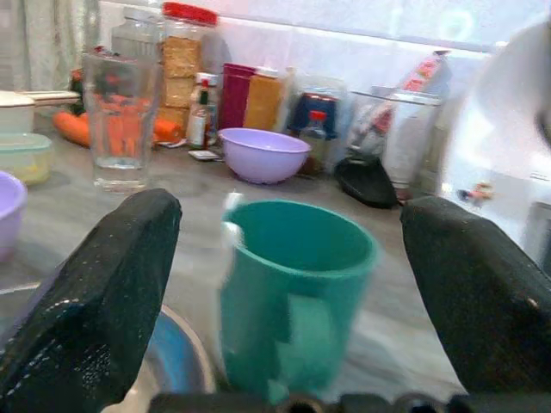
Q1. what depth is the mug at column 297, row 300 at
Reply in plain English.
A1. That's 14.6cm.

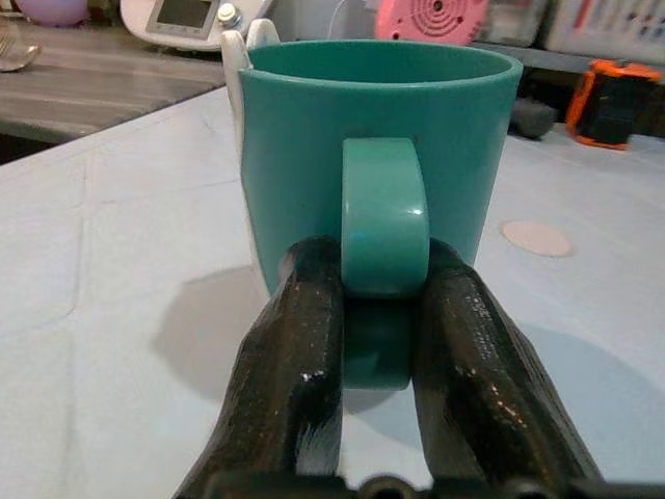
Q2. what depth is the handle at column 384, row 218 at
Reply in plain English.
A2. That's 7.2cm.

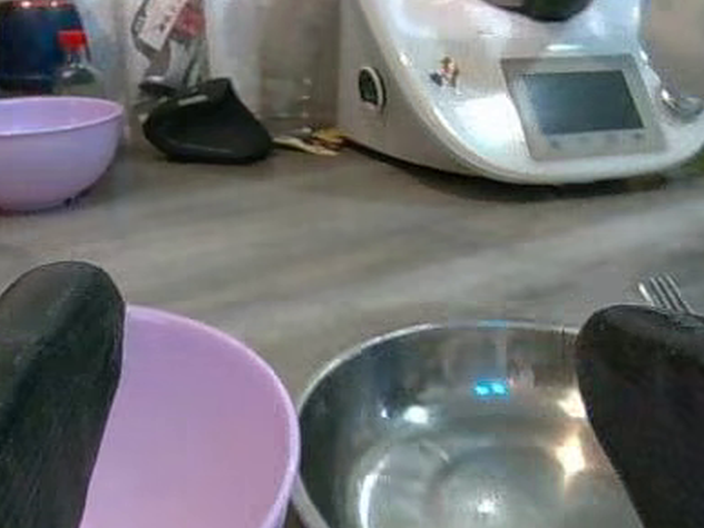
Q3. what depth is the spot at column 367, row 490 at
Reply in plain English.
A3. That's 21.8cm.

